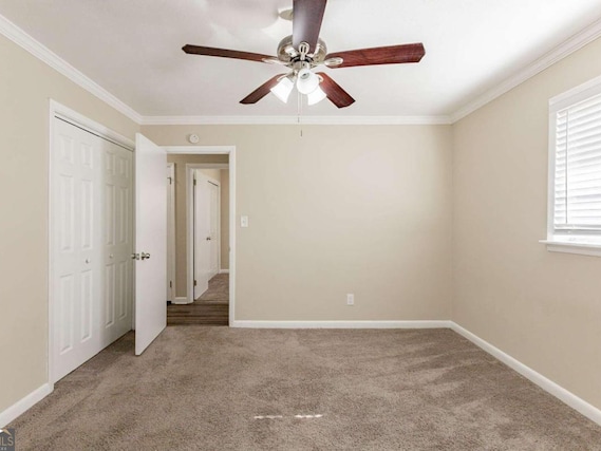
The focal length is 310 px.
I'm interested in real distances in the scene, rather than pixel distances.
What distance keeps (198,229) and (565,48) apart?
4407 mm

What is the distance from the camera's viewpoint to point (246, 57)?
65.3 inches

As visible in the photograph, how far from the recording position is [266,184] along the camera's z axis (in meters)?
3.51

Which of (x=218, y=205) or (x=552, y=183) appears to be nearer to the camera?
(x=552, y=183)

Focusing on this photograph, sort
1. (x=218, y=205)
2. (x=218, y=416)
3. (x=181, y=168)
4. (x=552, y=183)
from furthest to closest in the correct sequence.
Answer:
(x=218, y=205)
(x=181, y=168)
(x=552, y=183)
(x=218, y=416)

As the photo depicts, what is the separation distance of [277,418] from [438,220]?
2692mm

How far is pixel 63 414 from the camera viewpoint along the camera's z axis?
187 cm

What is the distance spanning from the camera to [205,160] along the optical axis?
4471mm

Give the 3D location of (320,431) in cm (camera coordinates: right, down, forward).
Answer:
(11, 118, 180)

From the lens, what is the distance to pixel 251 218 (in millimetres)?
3510

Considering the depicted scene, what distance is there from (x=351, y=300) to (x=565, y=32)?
2.77 m

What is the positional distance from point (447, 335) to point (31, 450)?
346 centimetres

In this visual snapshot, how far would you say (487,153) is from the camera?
2.97 m

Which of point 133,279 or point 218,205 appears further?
point 218,205

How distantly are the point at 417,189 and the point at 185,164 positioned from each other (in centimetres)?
315

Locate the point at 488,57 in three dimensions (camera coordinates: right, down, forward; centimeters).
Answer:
(132, -118, 228)

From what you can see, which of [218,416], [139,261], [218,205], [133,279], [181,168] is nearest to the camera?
[218,416]

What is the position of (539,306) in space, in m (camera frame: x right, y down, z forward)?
(1.75, 0.60, 2.40)

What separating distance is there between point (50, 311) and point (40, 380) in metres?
0.46

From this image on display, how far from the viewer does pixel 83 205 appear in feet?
8.31

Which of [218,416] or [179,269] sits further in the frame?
[179,269]

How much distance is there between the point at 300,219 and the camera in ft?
11.6

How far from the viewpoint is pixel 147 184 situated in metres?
2.91
